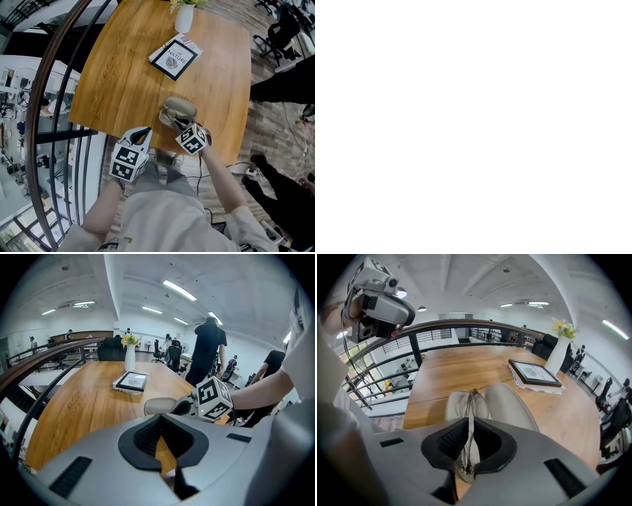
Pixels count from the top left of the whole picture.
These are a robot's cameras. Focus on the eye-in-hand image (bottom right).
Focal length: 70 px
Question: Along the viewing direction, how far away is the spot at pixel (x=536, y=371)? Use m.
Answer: ~0.264 meters.

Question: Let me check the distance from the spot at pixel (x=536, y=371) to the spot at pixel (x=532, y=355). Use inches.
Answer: ~20.9 inches.

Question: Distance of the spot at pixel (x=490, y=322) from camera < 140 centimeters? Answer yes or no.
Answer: Yes.

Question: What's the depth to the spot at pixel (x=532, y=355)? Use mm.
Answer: ~622 millimeters.

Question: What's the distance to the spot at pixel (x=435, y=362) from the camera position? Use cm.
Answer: ~36.6 centimeters.

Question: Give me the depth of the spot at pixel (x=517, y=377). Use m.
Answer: ~0.260 meters.

